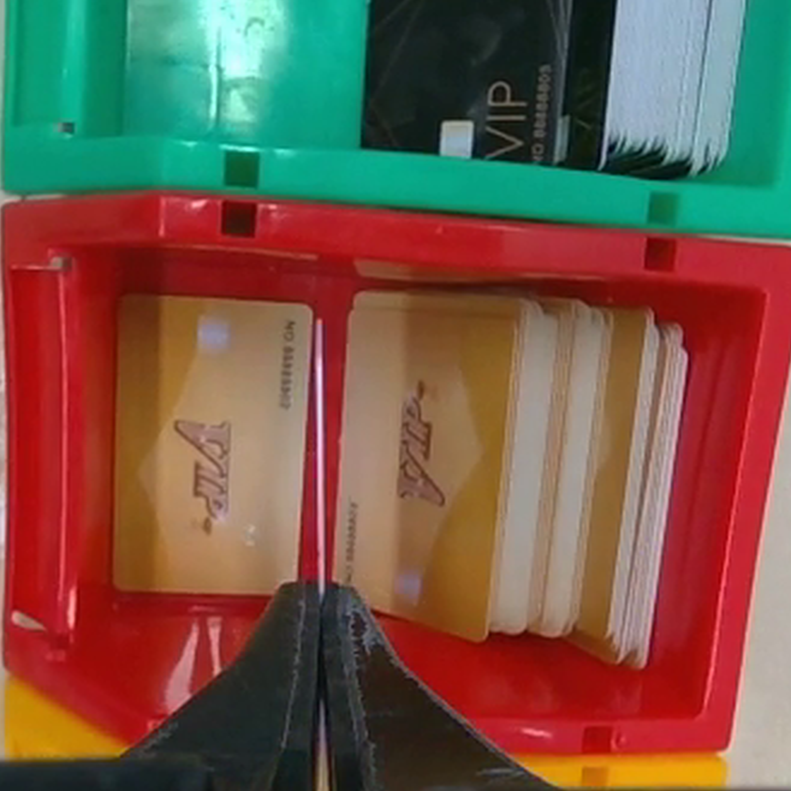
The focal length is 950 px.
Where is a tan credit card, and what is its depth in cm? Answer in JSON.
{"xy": [207, 369], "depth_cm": 26.6}
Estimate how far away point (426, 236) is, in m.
0.19
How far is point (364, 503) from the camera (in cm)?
27.4
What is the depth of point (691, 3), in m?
0.21
